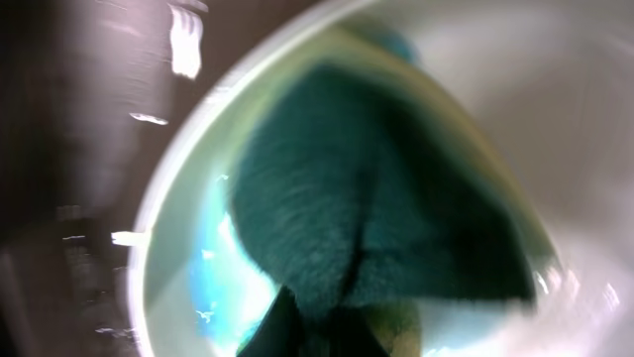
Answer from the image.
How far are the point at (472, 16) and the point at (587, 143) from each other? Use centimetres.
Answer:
Approximately 5.2 cm
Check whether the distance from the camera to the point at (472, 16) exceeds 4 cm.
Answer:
Yep
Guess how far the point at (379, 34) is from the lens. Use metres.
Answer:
Approximately 0.081 m
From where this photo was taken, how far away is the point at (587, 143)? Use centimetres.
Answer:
Approximately 9.3 cm
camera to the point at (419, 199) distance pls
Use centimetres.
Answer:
Approximately 9.9 cm
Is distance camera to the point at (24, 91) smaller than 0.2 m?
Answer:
Yep
